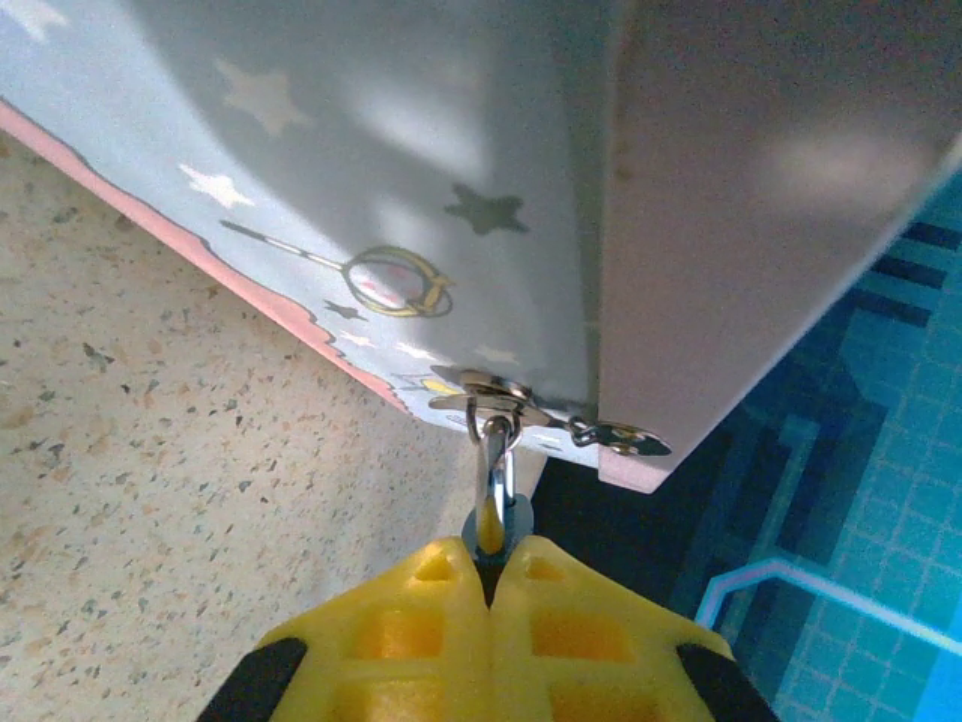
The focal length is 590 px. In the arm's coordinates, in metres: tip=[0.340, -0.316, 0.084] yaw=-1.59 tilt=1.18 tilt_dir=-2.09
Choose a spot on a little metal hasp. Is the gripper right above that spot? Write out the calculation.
Little metal hasp: at (496, 399)
Spot straight below the gripper: (158, 415)
Gap right in the picture: about 0.029 m
Gap up in the picture: about 0.004 m
Picture right, in the arm's axes = (cos(yaw), sin(yaw)) = (cos(-1.59), sin(-1.59)) = (-0.019, -1.000)
Picture up, in the arm's axes = (-sin(yaw), cos(yaw)) = (1.000, -0.019)
Move = gap right * picture right + gap up * picture up = 0.029 * (-0.019, -1.000) + 0.004 * (1.000, -0.019) = (0.003, -0.029) m
Goal = tip + move = (0.340, -0.316) + (0.003, -0.029) = (0.343, -0.345) m
Distance to move = sqrt(0.003^2 + (-0.029)^2) = 0.029 m
Lined up (within 0.02 m)? 0.029 >= 0.02, so no
